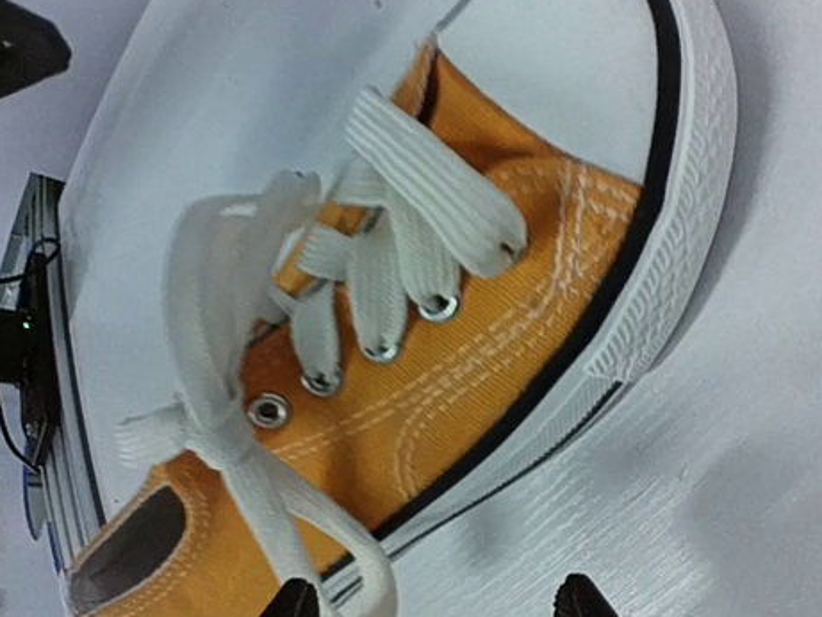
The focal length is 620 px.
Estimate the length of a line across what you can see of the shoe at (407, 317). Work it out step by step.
Physical span: about 9.1 cm
Opposite edges: (272, 184), (546, 455)
Span in pixels = sqrt((546 - 272)^2 + (455 - 184)^2) = 385 px
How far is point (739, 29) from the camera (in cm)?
12.5
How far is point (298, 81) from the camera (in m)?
0.247
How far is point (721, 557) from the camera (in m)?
0.109
